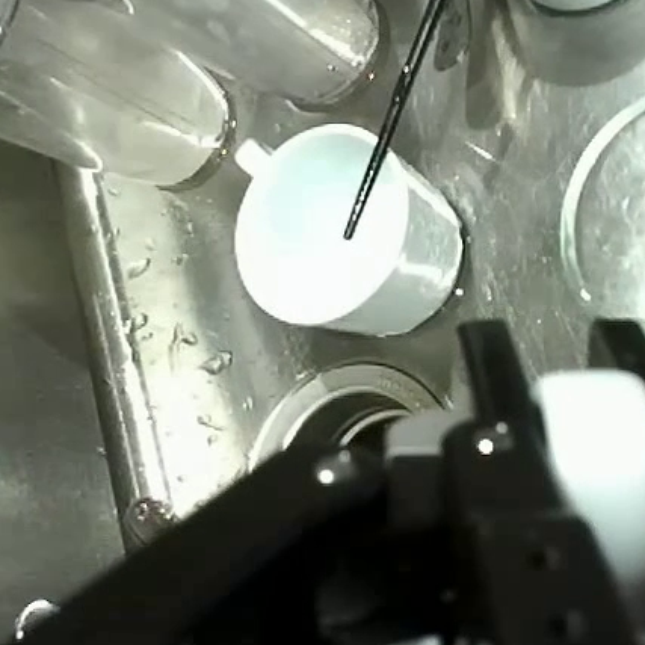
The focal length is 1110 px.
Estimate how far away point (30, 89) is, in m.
0.488
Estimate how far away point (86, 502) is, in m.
0.545
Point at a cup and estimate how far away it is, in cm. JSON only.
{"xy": [367, 283], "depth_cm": 45.8}
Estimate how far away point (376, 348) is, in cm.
52.3
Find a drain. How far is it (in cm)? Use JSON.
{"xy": [340, 408], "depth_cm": 51.9}
